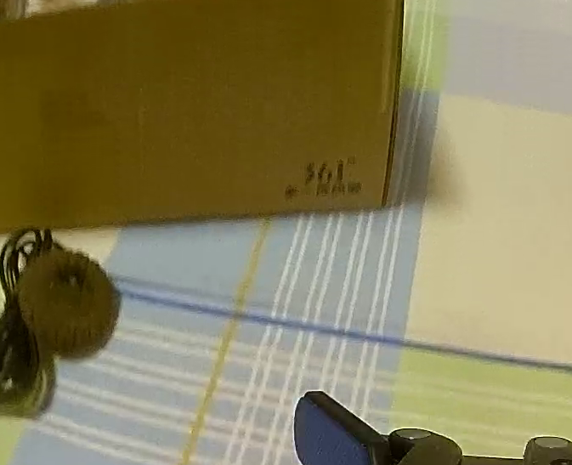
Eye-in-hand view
1. What's the distance from my viewpoint to the spot at (493, 313) (centimeters)? Answer in JSON.
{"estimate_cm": 27.8}
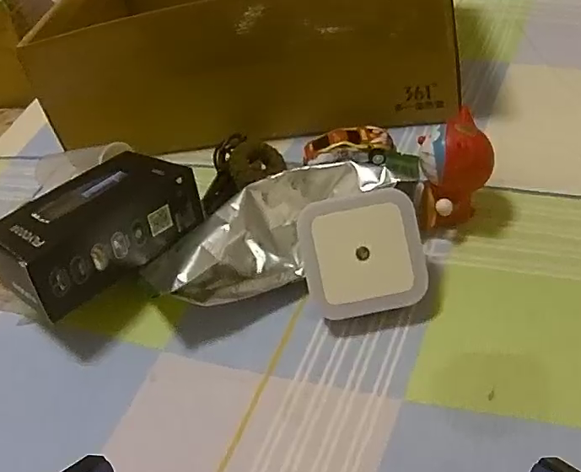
2. What's the distance from my viewpoint to the spot at (379, 331) (centimeters)? Answer in JSON.
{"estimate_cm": 33.8}
